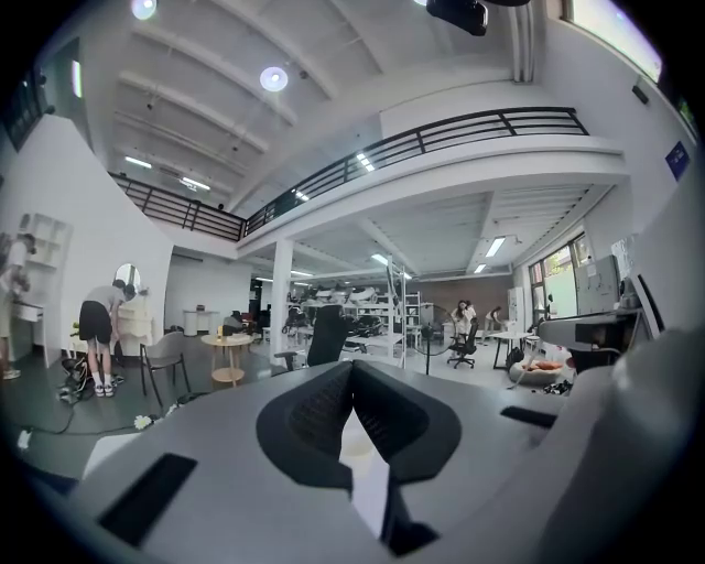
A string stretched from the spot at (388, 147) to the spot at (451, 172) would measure 1.5 m.
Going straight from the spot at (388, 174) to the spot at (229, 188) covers 9.2 m.
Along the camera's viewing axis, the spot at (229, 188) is 7.1 m out.
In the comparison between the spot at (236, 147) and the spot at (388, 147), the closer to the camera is the spot at (388, 147).
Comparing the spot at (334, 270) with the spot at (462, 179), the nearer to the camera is the spot at (462, 179).
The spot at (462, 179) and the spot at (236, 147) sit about 7.6 m from each other.
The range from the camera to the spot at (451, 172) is 1.6 m.
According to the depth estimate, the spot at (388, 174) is 2.0 m from the camera.
